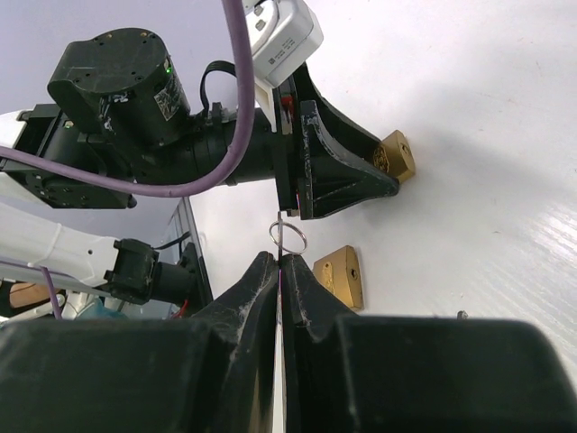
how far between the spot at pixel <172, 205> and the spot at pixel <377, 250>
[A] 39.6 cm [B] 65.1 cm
B

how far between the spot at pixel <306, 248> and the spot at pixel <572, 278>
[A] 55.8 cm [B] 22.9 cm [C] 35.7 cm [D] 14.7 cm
B

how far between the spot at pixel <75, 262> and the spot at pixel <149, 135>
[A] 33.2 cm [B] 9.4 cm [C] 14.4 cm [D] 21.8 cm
A

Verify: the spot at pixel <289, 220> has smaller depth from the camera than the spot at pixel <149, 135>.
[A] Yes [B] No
B

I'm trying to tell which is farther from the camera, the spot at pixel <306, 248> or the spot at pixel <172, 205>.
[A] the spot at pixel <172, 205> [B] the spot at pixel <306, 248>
A

